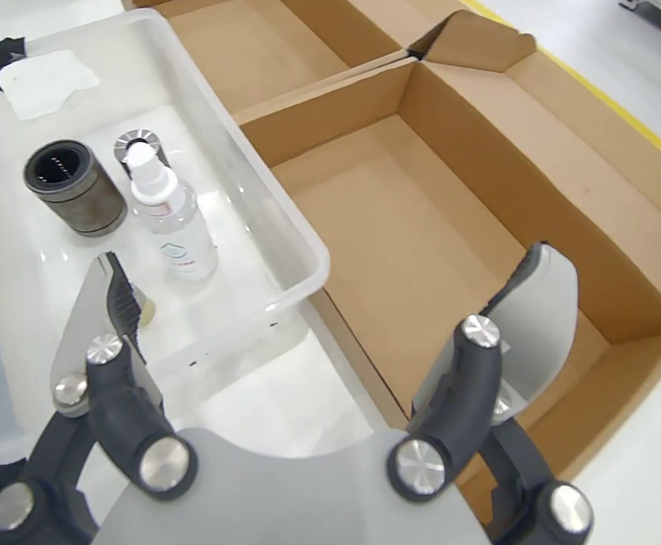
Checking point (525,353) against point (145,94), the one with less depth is point (525,353).
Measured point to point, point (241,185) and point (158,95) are 17.9 cm apart.
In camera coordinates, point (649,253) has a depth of 28.9 cm.
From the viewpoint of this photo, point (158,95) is 33.5 cm away.
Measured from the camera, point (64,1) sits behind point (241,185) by 12.9 cm.
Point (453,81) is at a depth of 32.3 cm.
